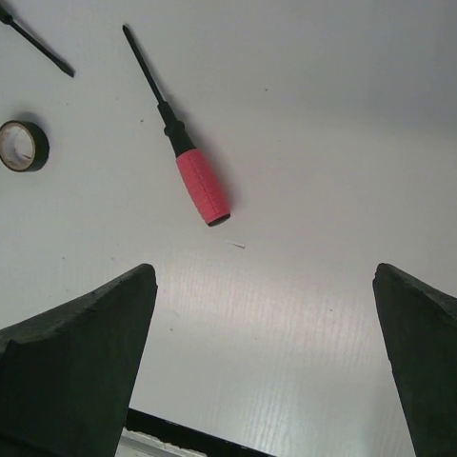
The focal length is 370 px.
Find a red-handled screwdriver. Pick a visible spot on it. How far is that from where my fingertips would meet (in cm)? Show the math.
Where the fingertips would meet: pixel (263, 270), depth ≈ 14.9 cm
Red-handled screwdriver: pixel (201, 181), depth ≈ 26.2 cm
Ahead = object depth − fingertip depth = 26.2 − 14.9 = 11.3 cm
Right of the fingertips ≈ -4.5 cm
Down from the fingertips ≈ -5.0 cm
Distance = √(ahead² + right² + down²) = √(11.3² + (-4.5)² + (-5.0)²) = 13.2 cm
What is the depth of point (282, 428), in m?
0.306
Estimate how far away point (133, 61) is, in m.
0.276
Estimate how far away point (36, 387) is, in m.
0.071
